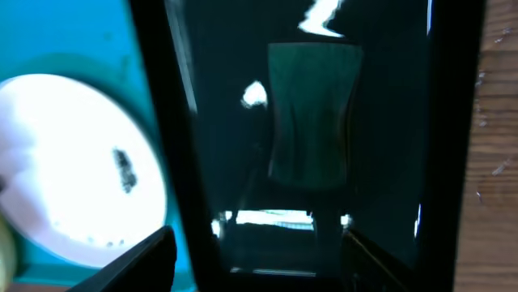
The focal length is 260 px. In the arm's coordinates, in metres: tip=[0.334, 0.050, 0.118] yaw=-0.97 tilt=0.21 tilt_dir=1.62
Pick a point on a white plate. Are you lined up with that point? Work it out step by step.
White plate: pixel (69, 134)
Going straight down, the gripper lands at: (283, 146)
Gap right in the picture ≈ -0.196 m
Gap up in the picture ≈ -0.004 m
Picture right, in the arm's axes = (cos(yaw), sin(yaw)) = (cos(-0.97), sin(-0.97)) = (0.565, -0.825)
Picture up, in the arm's axes = (-sin(yaw), cos(yaw)) = (0.825, 0.565)
Move = gap right × picture right + gap up × picture up = -0.196 × (0.565, -0.825) + (-0.004) × (0.825, 0.565) = (-0.114, 0.159) m
Goal = tip + move = (0.334, 0.050) + (-0.114, 0.159) = (0.220, 0.209) m
Length of the move = √((-0.114)² + 0.159²) = 0.196 m
Lined up (within 0.02 m)? 0.196 ≥ 0.02, so no
